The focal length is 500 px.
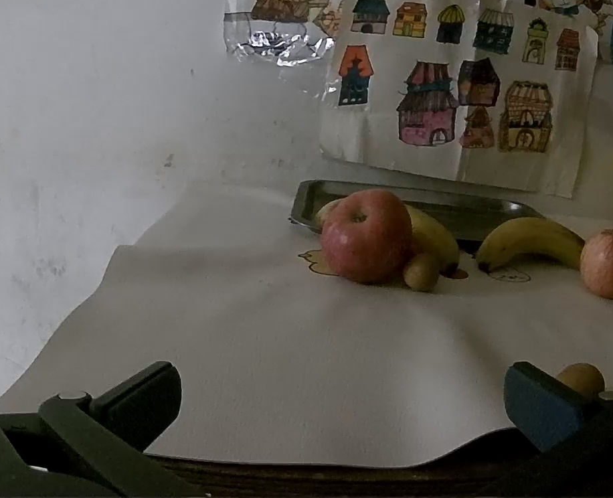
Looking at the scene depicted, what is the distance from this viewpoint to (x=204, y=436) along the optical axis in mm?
202

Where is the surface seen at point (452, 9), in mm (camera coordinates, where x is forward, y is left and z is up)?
(586, -187, 315)

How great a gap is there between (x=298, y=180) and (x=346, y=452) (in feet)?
1.65

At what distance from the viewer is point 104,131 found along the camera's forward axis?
2.135ft

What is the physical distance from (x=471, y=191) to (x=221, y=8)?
41.6cm

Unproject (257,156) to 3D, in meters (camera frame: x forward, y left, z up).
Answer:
(0.659, 0.065, 0.122)

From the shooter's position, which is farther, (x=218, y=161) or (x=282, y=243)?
(x=218, y=161)

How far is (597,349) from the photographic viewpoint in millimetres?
287

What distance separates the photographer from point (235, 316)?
12.31 inches

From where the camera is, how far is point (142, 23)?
0.61 metres

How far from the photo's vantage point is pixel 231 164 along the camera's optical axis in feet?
2.17

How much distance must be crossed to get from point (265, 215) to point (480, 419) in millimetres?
379

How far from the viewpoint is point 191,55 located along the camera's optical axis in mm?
620

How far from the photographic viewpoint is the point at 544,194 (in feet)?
2.17

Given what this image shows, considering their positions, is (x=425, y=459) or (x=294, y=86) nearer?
(x=425, y=459)

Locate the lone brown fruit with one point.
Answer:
(578, 379)

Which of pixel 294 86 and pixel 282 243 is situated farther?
pixel 294 86

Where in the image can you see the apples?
[365, 235]

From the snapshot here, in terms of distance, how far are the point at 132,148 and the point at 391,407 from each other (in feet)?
1.82
